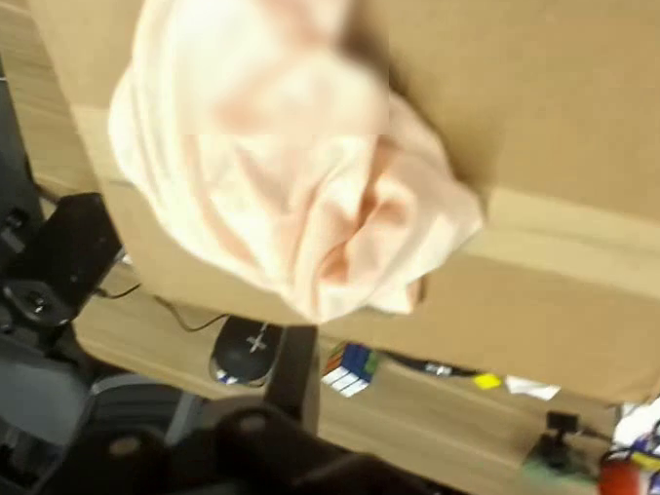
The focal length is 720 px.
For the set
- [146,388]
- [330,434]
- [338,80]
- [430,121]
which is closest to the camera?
[338,80]

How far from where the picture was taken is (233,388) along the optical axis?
1384 millimetres

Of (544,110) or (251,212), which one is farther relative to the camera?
(251,212)

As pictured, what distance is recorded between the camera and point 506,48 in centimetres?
38.2

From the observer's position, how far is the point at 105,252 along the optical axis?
107.5cm

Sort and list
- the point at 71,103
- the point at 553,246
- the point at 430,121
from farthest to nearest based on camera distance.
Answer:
the point at 71,103, the point at 553,246, the point at 430,121

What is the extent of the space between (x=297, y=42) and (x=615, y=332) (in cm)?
31.2

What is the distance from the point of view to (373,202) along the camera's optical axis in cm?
43.1

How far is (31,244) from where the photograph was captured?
1.049 metres

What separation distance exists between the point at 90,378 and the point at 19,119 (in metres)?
1.486

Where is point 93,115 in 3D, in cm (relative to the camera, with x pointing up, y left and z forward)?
(9.7, 17.3, 53.8)

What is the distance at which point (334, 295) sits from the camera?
0.437m

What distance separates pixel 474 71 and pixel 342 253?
131 mm

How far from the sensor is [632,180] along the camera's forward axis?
0.413m

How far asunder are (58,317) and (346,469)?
101.9 cm

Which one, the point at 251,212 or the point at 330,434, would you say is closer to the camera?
the point at 251,212

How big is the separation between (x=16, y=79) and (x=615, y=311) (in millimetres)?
819

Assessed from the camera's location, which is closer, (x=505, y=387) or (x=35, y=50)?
(x=35, y=50)

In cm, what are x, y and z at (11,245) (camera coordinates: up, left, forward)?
(0.8, 116.5, 271.2)

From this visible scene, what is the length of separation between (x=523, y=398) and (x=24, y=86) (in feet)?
2.743

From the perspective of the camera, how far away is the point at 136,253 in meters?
0.668

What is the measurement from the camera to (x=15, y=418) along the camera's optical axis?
2.472 m

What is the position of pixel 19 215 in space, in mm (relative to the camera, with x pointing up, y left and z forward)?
(113, 1112, 2653)
